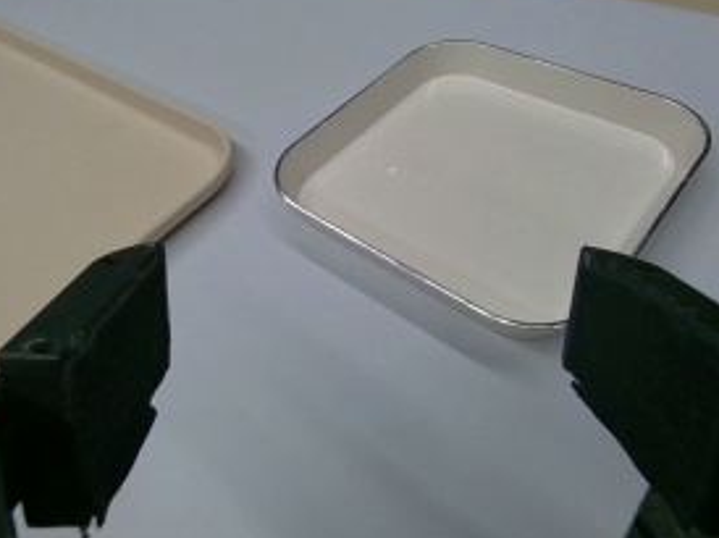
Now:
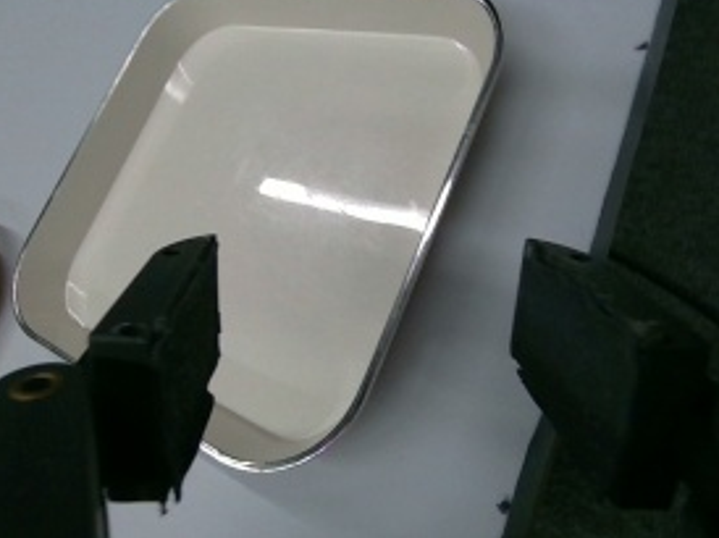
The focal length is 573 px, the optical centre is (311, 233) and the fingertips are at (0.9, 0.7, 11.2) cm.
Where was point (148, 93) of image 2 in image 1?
[394, 95]
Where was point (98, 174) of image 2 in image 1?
[344, 130]
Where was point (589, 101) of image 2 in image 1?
out of view
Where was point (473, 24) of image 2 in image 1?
[684, 134]
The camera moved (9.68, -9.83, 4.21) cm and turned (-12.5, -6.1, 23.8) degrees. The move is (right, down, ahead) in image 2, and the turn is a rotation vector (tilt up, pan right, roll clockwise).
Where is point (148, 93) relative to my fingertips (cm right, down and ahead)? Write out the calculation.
Match in image 1: (394, 95)
Lens distortion: small
Corrected for the turn = (394, 95) rotated by (12.5, 6.1, -23.8) degrees = (369, -85)
Disparity in x = 369 − 148 = 221 px
Pixels from centre = 369 − 311 = 58 px
Depth = (focal length × move right − pixels from centre × move ahead) / disparity = (573 × 9.68 − 58 × 4.21) / 221 = (5546.64 − 244.18) / 221 = 5302.46 / 221 = 24.0 cm
Right of the camera = (x − centre x) × depth / focal length = (148 − 311) × 24.0 / 573 = -6.8 cm
Down from the camera = (y − centre y) × depth / focal length = (93 − 233) × 24.0 / 573 = -5.9 cm
From the fingertips = (right, down, depth) − fingertips = (-6.8, -5.9, 24.0) − (0.9, 0.7, 11.2) = (-7.7, -6.6, 12.8) cm
Would the fingertips close on that exact spot? no
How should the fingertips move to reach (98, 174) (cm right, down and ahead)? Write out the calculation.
Match in image 1: (344, 130)
Lens distortion: small
Corrected for the turn = (344, 130) rotated by (12.5, 6.1, -23.8) degrees = (334, -23)
Disparity in x = 334 − 98 = 236 px
Pixels from centre = 334 − 311 = 23 px
Depth = (focal length × move right − pixels from centre × move ahead) / disparity = (573 × 9.68 − 23 × 4.21) / 236 = (5546.64 − 96.83) / 236 = 5449.81 / 236 = 23.1 cm
Right of the camera = (x − centre x) × depth / focal length = (98 − 311) × 23.1 / 573 = -8.6 cm
Down from the camera = (y − centre y) × depth / focal length = (174 − 233) × 23.1 / 573 = -2.4 cm
From the fingertips = (right, down, depth) − fingertips = (-8.6, -2.4, 23.1) − (0.9, 0.7, 11.2) = (-9.5, -3.1, 11.9) cm
Would the fingertips close on that exact spot? no
